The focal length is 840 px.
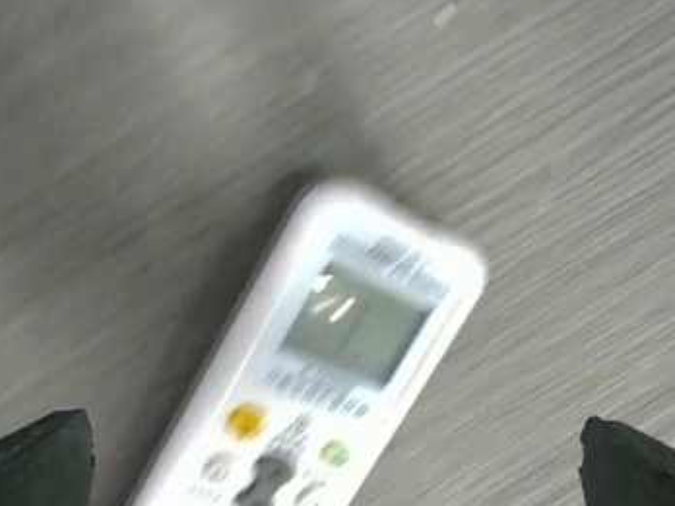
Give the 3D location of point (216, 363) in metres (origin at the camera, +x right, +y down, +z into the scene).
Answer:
(-0.027, 0.025, 0.189)

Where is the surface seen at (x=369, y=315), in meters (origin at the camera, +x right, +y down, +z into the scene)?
(0.007, 0.014, 0.191)

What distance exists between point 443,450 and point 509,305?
0.047 meters

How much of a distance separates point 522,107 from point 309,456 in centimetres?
10.0

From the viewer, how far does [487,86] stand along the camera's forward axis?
20.4 centimetres

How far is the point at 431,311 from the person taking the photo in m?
0.195

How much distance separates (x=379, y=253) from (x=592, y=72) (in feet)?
0.243

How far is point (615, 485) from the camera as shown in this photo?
124 mm

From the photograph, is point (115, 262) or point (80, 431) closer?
point (80, 431)

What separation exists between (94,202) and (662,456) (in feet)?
0.423

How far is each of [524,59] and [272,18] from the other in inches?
2.44

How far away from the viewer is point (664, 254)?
0.237 m

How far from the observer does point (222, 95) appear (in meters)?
0.187

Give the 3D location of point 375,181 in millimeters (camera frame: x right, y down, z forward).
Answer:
(9, -17, 204)

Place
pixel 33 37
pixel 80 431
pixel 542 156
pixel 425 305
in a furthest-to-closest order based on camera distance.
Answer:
pixel 542 156 → pixel 425 305 → pixel 33 37 → pixel 80 431

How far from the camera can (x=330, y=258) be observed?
18.4cm

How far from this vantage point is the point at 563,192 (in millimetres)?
220

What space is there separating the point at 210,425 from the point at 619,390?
0.426ft

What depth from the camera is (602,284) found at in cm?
23.4

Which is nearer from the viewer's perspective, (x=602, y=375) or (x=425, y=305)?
(x=425, y=305)

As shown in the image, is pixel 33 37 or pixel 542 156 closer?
pixel 33 37

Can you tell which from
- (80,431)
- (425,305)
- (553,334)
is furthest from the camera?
(553,334)

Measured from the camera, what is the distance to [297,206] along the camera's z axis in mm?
186
